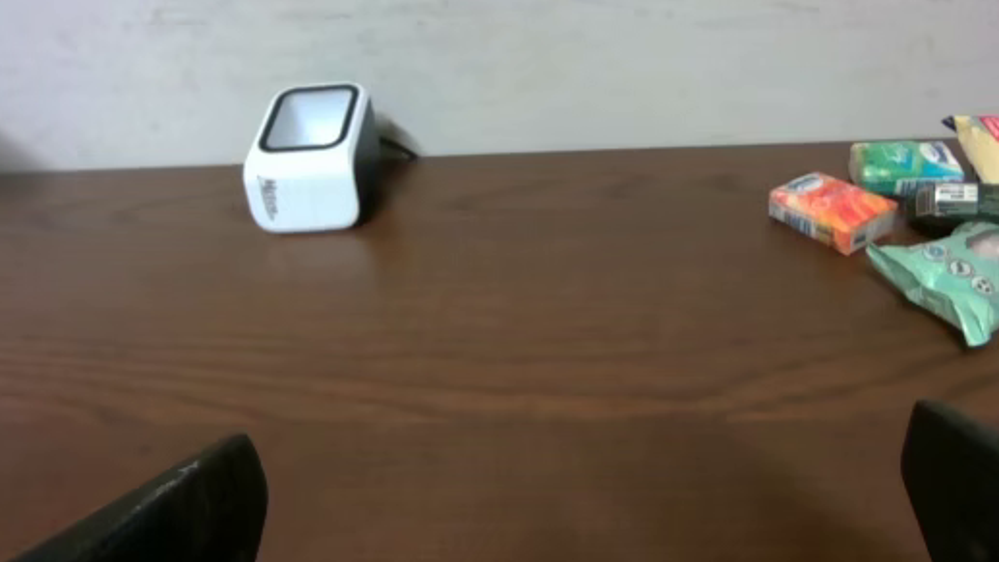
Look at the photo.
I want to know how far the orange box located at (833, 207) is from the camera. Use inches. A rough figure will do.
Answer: About 17 inches.
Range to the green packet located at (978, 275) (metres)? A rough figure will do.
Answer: About 0.35 metres.
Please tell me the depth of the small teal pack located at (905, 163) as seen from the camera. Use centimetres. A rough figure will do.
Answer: About 48 centimetres.
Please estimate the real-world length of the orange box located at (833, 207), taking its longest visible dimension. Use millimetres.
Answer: About 82 millimetres.
